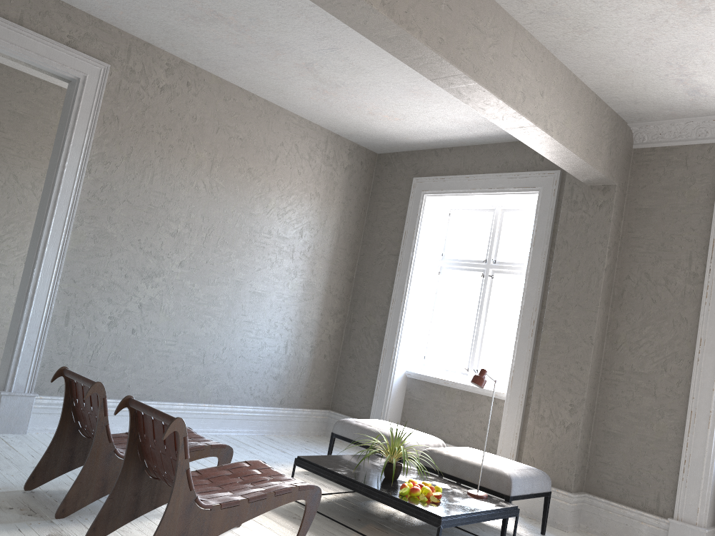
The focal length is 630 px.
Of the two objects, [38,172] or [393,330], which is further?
[38,172]

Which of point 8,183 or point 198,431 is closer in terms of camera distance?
point 198,431

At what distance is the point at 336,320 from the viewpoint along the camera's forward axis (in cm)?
714

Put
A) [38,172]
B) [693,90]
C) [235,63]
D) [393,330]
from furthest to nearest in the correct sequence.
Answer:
[38,172]
[393,330]
[235,63]
[693,90]

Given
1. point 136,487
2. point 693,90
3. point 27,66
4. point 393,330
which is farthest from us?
point 393,330

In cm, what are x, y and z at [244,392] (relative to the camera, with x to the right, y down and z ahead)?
(-112, 124, 634)

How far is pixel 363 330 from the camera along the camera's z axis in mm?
7036

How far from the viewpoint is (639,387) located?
4.82 meters

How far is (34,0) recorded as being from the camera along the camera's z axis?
4.83m

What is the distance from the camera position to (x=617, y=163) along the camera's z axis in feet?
16.5

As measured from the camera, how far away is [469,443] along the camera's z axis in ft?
19.8

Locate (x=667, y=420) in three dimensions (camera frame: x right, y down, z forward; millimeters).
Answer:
(2314, 1136, 4628)

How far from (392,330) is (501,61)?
3494 mm

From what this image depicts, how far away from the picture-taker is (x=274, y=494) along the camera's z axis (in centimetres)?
321

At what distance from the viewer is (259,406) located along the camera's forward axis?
647cm

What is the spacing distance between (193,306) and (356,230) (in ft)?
7.15

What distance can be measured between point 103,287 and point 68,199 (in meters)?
0.76

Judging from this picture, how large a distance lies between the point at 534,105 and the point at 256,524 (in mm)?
3150

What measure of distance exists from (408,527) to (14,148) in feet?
18.7

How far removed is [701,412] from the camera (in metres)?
4.45

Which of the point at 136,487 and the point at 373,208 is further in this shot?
the point at 373,208

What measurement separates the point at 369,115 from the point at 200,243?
79.9 inches

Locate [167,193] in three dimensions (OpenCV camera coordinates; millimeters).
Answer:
(-1672, -655, 5656)
